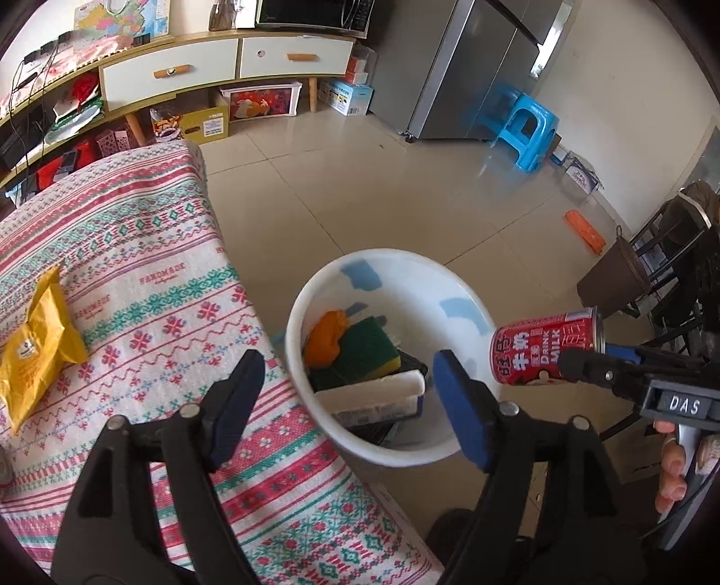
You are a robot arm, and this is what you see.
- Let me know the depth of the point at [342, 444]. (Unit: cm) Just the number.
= 15.7
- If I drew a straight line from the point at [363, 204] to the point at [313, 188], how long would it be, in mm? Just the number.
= 154
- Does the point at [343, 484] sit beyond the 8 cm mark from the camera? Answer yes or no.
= yes
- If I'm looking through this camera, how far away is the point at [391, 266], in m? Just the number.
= 0.267
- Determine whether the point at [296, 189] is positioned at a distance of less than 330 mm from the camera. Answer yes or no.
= no
